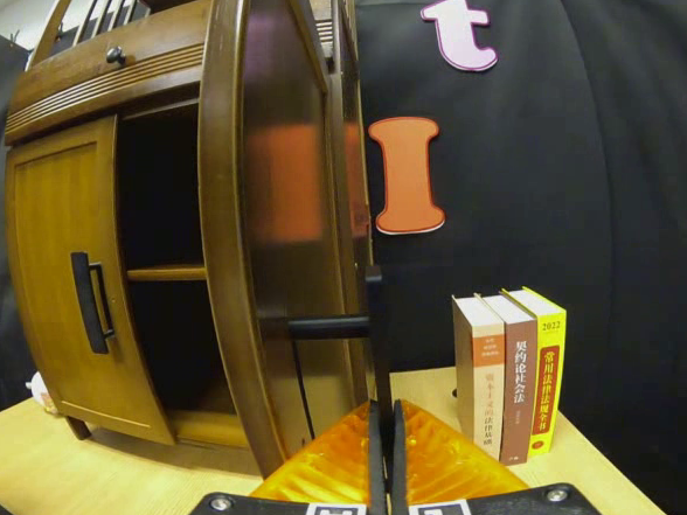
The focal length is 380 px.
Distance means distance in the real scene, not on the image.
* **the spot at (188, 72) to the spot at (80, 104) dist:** 19.5 centimeters
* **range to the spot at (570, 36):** 80.9 centimeters
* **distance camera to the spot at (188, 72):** 37.1 centimeters
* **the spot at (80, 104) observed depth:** 39.4 centimeters
